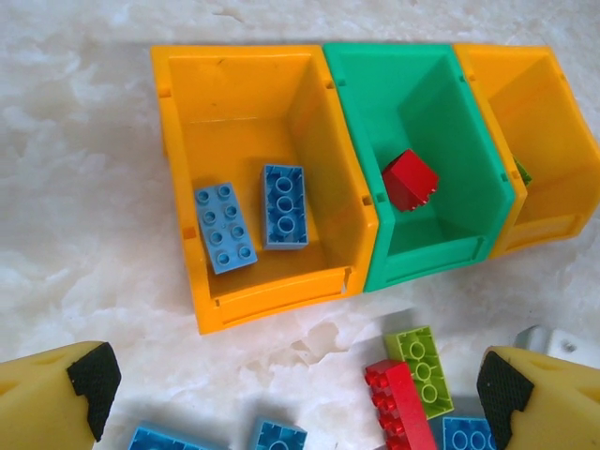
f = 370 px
> Does the orange container at <245, 108> have a width larger than 6 cm?
(A) No
(B) Yes
(B)
> What is the longest dimension of the orange container at <245, 108>?
(A) 18.2 cm
(B) 58.4 cm
(C) 32.6 cm
(D) 10.1 cm
(A)
> In terms of depth, which comes first from the camera: the blue lego at <151, 436> or the orange container at <245, 108>?
(A) the orange container
(B) the blue lego
(B)
> How much is the distance from the studded blue brick at <272, 435> to the orange container at <245, 108>?
(A) 24.6 cm
(B) 38.3 cm
(C) 59.6 cm
(D) 15.8 cm
(A)
> What depth does the camera see the studded blue brick at <272, 435> at?
(A) 13.0 cm
(B) 45.4 cm
(C) 6.9 cm
(D) 24.3 cm
(D)
